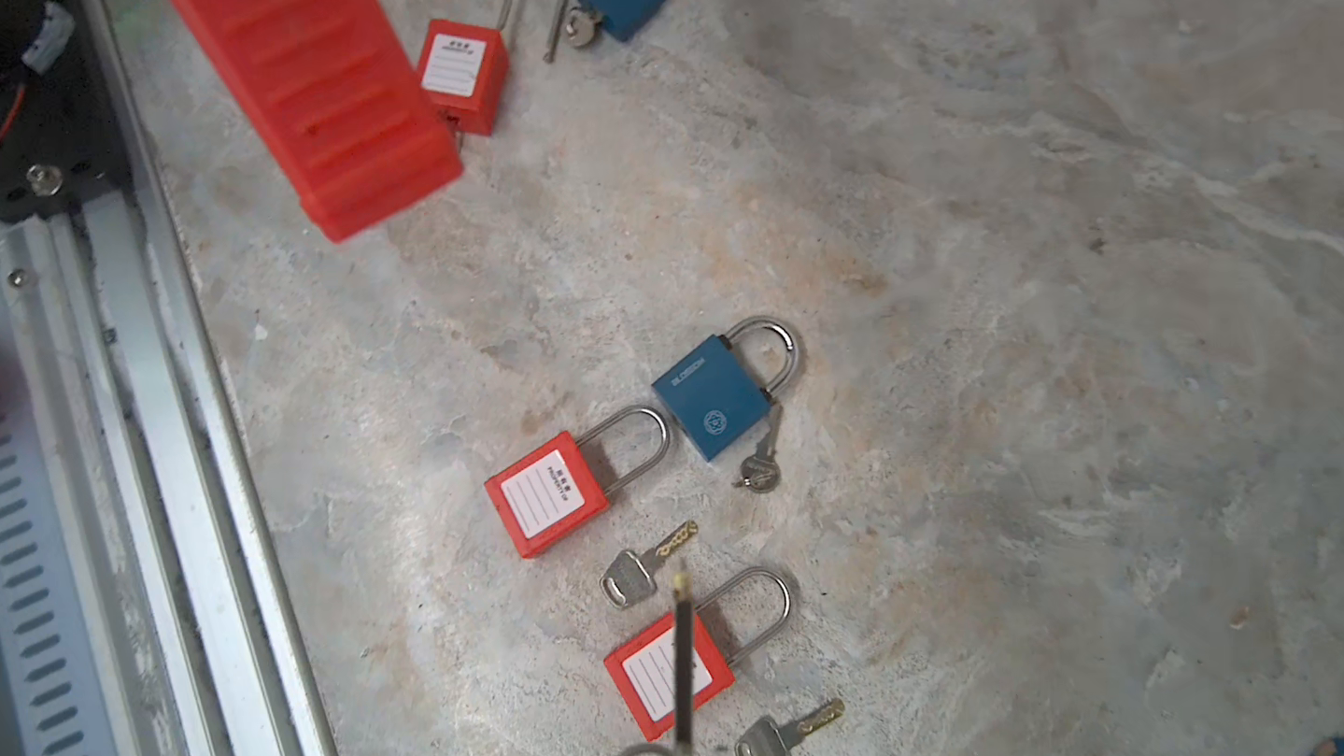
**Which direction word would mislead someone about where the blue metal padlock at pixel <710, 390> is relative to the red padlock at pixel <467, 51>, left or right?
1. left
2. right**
1.

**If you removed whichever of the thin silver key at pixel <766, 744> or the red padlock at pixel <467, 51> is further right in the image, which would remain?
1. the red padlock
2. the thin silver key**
1.

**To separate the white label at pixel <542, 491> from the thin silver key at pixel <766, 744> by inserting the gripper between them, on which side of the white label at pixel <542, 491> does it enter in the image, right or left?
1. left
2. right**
2.

